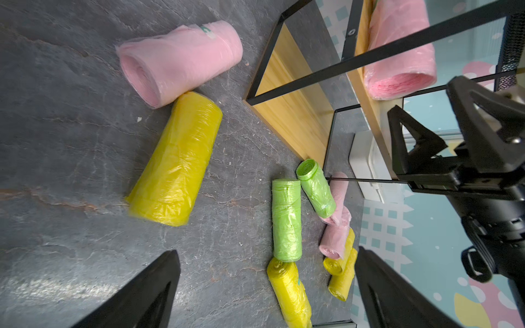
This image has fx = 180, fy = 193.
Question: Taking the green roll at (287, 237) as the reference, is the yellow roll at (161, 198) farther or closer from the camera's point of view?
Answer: closer

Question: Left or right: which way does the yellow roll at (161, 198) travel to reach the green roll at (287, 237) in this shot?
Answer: right

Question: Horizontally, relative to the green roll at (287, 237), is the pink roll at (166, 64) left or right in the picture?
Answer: left

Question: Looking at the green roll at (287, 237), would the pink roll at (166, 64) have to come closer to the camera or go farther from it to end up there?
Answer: farther

